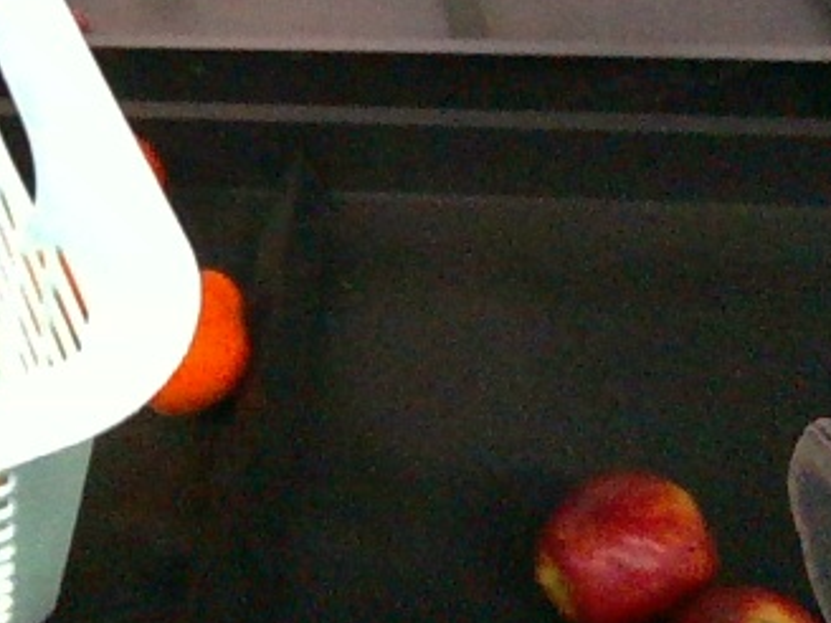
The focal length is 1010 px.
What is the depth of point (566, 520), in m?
0.51
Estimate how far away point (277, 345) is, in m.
0.57
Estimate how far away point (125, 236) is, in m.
0.22
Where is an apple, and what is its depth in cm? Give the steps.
Pixel: (624, 548)
Opposite edges: (550, 596), (694, 501)
Size in the image = √((694 - 550)² + (596 - 501)²) = 173 px
Real size ≈ 8.7 cm
Depth = focal length × real size / size in the image = 1010 × 8.7 / 173 = 50.8 cm
